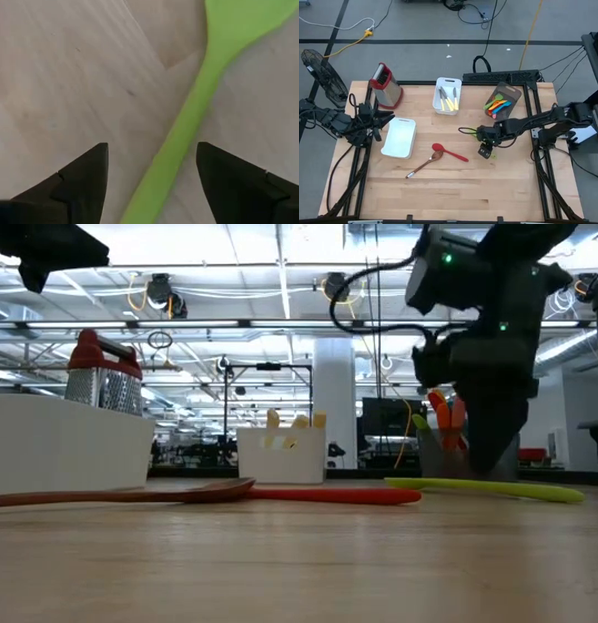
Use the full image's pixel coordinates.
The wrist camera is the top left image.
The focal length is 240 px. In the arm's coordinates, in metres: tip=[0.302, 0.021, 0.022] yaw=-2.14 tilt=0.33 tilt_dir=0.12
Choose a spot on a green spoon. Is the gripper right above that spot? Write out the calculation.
Green spoon: pixel (202, 87)
Spot straight below the gripper: (157, 141)
Error right in the image: about 0.022 m
Error up in the image: about 0.030 m
Image right, in the arm's axes = (cos(yaw), sin(yaw)) = (cos(-2.14), sin(-2.14)) = (-0.539, -0.842)
Image up, in the arm's axes = (-sin(yaw), cos(yaw)) = (0.842, -0.539)
Move = error right * image right + error up * image up = 0.022 * (-0.539, -0.842) + 0.030 * (0.842, -0.539) = (0.013, -0.035) m
New position = tip + move = (0.302, 0.021) + (0.013, -0.035) = (0.315, -0.014) m
Length of the move = sqrt(0.013^2 + (-0.035)^2) = 0.037 m
Lined up (within 0.02 m)? 0.037 >= 0.02, so no
